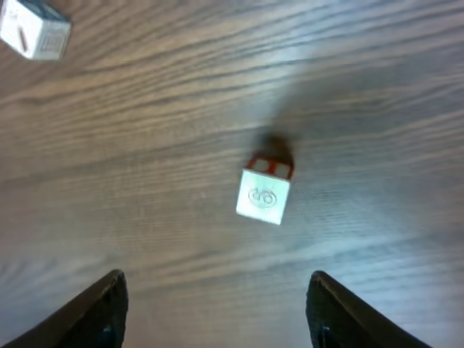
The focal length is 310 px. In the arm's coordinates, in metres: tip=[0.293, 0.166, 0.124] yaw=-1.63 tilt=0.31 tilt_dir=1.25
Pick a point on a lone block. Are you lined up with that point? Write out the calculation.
Lone block: at (261, 196)
Where the gripper would land: (266, 177)
Gap right in the picture ≈ -0.002 m
Gap up in the picture ≈ -0.012 m
Picture right, in the arm's axes = (cos(yaw), sin(yaw)) = (cos(-1.63), sin(-1.63)) = (-0.059, -0.998)
Picture up, in the arm's axes = (-sin(yaw), cos(yaw)) = (0.998, -0.059)
Move = gap right × picture right + gap up × picture up = -0.002 × (-0.059, -0.998) + (-0.012) × (0.998, -0.059) = (-0.012, 0.003) m
Goal = tip + move = (0.293, 0.166) + (-0.012, 0.003) = (0.281, 0.169) m
Distance to move = √((-0.012)² + 0.003²) = 0.012 m
Lined up (within 0.02 m)? 0.012 < 0.02, so yes
